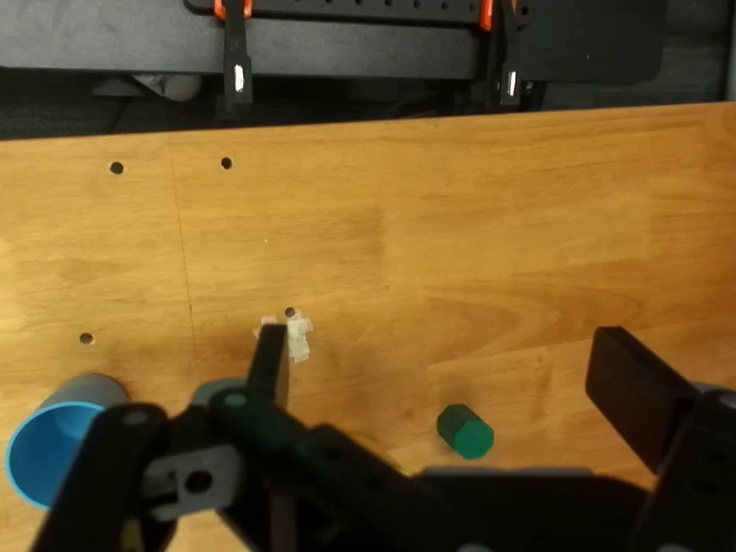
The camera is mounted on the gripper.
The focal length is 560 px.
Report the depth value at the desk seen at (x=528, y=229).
52.6 cm.
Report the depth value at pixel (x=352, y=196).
46.9 cm.
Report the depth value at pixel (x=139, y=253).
42.5 cm.
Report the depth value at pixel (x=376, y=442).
51.7 cm.
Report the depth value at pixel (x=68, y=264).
41.1 cm.
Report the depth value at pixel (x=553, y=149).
51.9 cm.
